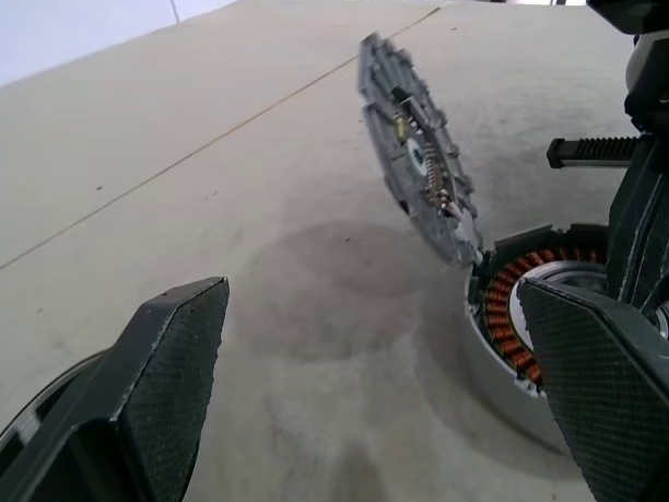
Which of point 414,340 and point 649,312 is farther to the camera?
point 414,340

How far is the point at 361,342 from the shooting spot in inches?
6.97

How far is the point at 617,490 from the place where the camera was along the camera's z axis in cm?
6.7

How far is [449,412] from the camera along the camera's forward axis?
150mm

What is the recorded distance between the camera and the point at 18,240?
10.51 inches

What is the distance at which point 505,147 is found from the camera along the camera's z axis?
27.6 centimetres

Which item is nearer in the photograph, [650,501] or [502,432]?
[650,501]

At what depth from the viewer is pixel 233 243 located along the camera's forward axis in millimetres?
237

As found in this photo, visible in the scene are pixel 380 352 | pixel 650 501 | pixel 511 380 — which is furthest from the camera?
pixel 380 352

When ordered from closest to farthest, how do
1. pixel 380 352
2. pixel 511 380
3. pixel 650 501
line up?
pixel 650 501 → pixel 511 380 → pixel 380 352

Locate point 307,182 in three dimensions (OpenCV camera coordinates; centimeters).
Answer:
(-1.6, -4.4, 27.5)

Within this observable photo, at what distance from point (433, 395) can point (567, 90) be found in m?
0.28

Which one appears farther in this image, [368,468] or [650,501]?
[368,468]

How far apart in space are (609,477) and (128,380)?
77mm

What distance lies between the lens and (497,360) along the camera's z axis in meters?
0.14

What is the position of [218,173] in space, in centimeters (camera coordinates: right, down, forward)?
(-8.0, -5.4, 29.8)

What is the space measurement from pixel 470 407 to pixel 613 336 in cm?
9.2

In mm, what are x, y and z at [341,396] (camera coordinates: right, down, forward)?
(3, 54, 160)

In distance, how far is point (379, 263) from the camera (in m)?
0.21

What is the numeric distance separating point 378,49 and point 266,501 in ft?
0.49

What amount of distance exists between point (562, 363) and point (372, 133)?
76mm

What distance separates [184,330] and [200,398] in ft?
0.05

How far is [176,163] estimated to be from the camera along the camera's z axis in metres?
0.32
